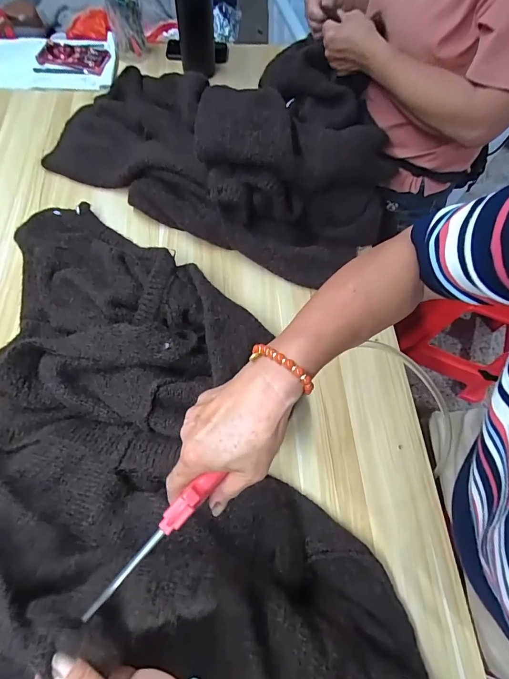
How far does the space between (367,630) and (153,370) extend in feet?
1.35

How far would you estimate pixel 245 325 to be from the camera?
0.56 metres

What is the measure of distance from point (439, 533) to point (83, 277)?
0.65 meters

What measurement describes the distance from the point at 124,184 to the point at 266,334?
0.42 meters

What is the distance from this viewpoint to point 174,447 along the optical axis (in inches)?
18.43

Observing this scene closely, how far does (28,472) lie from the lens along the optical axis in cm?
45.4

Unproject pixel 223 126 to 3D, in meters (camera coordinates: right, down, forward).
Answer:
(-0.049, -0.335, 0.575)

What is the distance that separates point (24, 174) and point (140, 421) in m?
0.60

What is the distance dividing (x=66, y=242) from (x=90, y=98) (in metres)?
0.40

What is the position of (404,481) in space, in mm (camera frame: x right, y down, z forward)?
(216, 205, 527)

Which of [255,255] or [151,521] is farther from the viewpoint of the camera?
[255,255]

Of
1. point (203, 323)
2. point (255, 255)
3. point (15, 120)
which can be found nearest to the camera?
point (203, 323)

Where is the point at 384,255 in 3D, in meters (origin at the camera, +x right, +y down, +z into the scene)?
(0.120, -0.078, 0.337)

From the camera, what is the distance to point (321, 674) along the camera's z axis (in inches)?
13.74

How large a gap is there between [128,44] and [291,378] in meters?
0.99

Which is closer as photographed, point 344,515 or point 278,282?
point 344,515

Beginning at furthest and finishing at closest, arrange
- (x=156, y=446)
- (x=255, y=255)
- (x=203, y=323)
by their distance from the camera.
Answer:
1. (x=255, y=255)
2. (x=203, y=323)
3. (x=156, y=446)

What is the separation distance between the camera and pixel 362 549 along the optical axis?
1.559 ft

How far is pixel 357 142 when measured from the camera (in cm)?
62.8

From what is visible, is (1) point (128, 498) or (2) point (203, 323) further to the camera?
(2) point (203, 323)

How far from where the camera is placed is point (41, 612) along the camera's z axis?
0.30 m

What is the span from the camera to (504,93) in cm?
50.8

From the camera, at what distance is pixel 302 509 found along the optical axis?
0.50 meters
